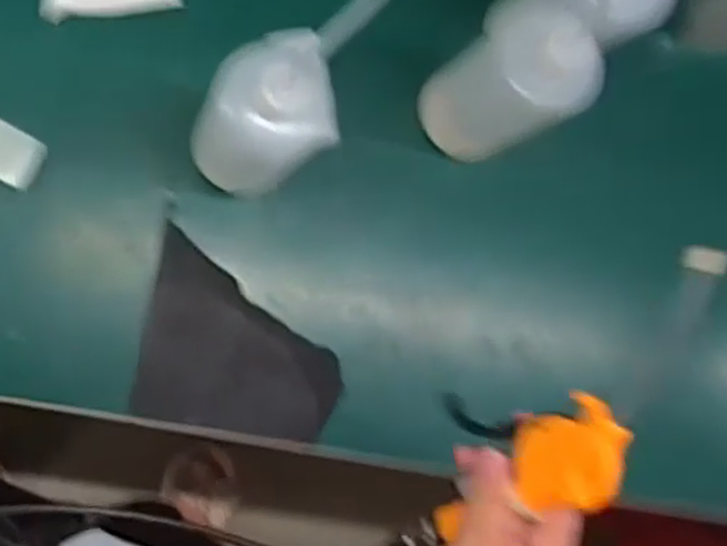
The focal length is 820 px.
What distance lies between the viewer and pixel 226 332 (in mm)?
668

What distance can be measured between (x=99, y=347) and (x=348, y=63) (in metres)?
0.302

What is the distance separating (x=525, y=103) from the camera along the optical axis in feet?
1.954

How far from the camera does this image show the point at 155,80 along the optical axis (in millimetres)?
695

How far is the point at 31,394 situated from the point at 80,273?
4.22 inches

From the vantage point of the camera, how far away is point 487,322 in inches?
28.22

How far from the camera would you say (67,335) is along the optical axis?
0.636 metres

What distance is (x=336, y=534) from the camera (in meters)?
1.278

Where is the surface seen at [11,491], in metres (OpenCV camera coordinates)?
(-0.528, 0.328, 1.158)

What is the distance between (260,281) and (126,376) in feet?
0.434

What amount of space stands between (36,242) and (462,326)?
360mm

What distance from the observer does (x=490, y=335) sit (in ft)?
2.343

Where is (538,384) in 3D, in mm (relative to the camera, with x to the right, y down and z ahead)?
(138, 93, 720)

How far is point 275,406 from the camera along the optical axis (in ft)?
2.214

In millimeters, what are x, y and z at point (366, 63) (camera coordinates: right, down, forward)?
(-2, -169, 684)

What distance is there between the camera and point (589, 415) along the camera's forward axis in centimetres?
47.9

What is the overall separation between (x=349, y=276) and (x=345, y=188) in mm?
74

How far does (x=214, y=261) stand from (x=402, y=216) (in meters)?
0.163
